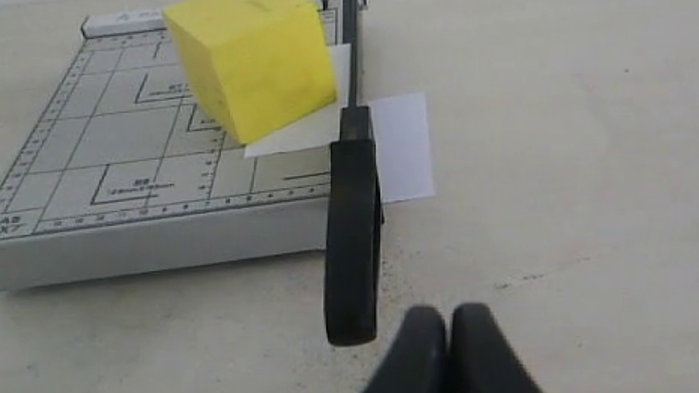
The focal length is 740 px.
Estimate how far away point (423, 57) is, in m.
0.530
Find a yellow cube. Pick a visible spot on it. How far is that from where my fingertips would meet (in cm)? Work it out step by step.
Where the fingertips would meet: pixel (448, 356), depth ≈ 12.0 cm
Yellow cube: pixel (248, 39), depth ≈ 37.0 cm
Ahead = object depth − fingertip depth = 37.0 − 12.0 = 25.0 cm
Right of the fingertips ≈ -10.1 cm
Down from the fingertips ≈ -9.1 cm
Total distance = √(ahead² + right² + down²) = √(25.0² + (-10.1)² + (-9.1)²) = 28.5 cm
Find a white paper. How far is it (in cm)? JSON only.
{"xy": [405, 169], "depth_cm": 42.9}
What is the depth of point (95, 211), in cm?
36.2
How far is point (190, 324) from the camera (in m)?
0.350
